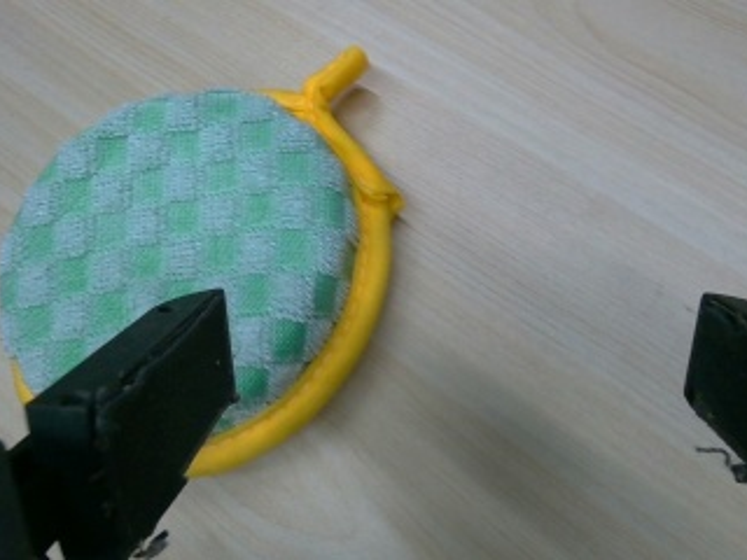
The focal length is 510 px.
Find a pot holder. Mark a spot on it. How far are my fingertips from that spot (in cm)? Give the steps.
Where the fingertips would meet: pixel (454, 309), depth ~ 11.2 cm
Pot holder: pixel (185, 248), depth ~ 13.7 cm
Ahead = object depth - fingertip depth = 13.7 - 11.2 = 2.5 cm
Right of the fingertips ~ -7.1 cm
Down from the fingertips ~ -1.5 cm
Distance = sqrt(ahead**2 + right**2 + down**2) = sqrt(2.5**2 + (-7.1)**2 + (-1.5)**2) = 7.7 cm
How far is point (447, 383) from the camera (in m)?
0.151
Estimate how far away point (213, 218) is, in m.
0.138
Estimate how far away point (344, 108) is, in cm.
18.1
